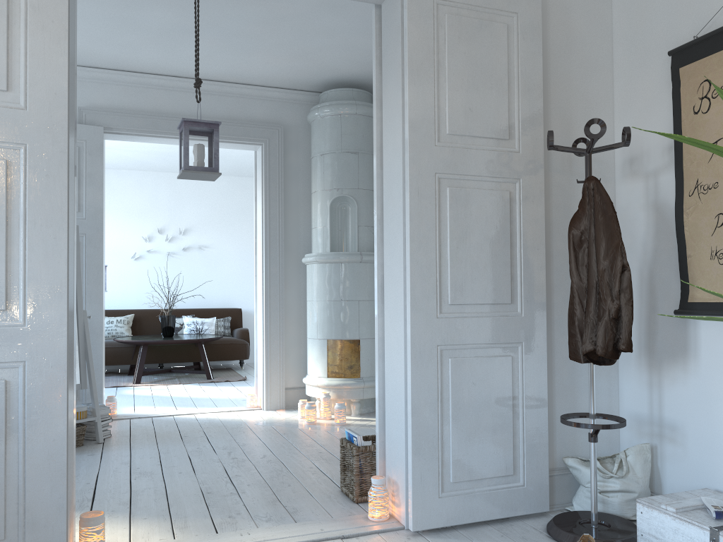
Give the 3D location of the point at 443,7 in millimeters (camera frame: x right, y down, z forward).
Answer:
(345, -1164, 2649)

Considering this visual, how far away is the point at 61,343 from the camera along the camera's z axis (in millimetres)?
2111

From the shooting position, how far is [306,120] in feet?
18.6

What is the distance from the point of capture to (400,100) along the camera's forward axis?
267 cm

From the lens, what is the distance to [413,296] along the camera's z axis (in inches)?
101

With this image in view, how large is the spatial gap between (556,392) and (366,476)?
38.5 inches

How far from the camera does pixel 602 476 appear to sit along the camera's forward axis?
272 cm

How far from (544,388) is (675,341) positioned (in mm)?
590

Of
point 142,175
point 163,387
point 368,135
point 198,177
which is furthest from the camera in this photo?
point 142,175

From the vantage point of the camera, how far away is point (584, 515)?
2644mm

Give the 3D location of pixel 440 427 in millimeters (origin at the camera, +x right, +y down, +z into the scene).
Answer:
(325, 599, 2588)

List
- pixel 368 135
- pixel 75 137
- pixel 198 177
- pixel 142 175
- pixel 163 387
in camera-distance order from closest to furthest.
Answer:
pixel 75 137, pixel 198 177, pixel 368 135, pixel 163 387, pixel 142 175

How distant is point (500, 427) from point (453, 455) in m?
0.25

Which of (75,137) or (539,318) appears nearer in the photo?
(75,137)

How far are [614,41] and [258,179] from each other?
132 inches

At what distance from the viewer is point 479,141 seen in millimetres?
2694

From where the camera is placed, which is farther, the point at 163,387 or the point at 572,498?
the point at 163,387

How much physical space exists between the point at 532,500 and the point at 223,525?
4.39 ft

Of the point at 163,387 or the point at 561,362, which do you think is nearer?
the point at 561,362

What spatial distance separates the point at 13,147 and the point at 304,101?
382 centimetres

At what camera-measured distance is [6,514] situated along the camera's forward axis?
203 centimetres

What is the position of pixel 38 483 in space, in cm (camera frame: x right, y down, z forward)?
(-107, 66, 207)

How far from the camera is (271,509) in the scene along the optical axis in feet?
9.44
